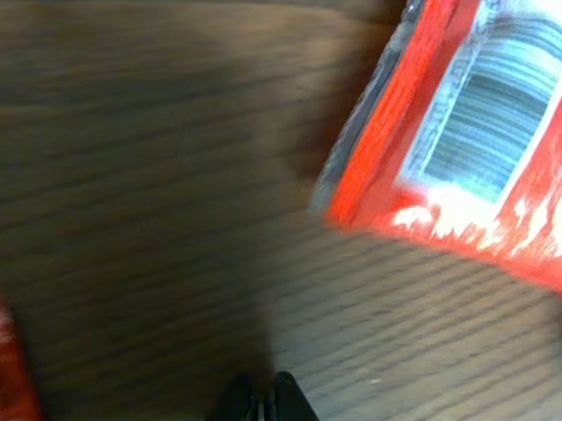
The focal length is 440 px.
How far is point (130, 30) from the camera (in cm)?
8.8
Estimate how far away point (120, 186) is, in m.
0.088
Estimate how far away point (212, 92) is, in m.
0.093
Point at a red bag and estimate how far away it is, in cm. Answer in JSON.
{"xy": [506, 161], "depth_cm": 8.2}
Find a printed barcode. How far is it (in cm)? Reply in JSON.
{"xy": [506, 78], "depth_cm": 8.0}
